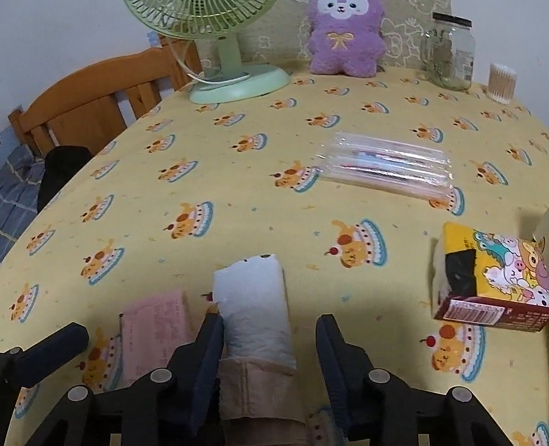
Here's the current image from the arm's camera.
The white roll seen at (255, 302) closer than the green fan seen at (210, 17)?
Yes
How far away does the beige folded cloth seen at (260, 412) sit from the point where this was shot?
8.2 cm
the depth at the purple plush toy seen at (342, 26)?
39.1 cm
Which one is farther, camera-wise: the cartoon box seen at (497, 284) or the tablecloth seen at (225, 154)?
The tablecloth
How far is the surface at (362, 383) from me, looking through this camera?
6.8 cm
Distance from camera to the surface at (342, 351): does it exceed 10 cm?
No
